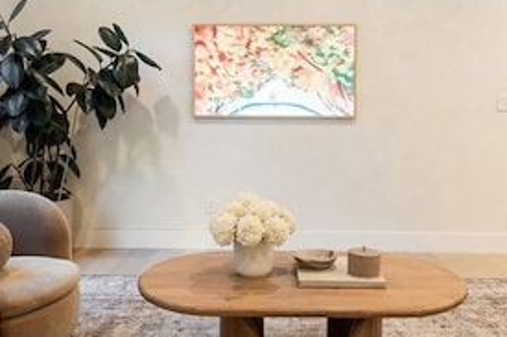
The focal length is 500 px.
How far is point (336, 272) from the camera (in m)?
1.931
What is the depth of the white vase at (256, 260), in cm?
202.9
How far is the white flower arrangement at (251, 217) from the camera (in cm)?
200.8
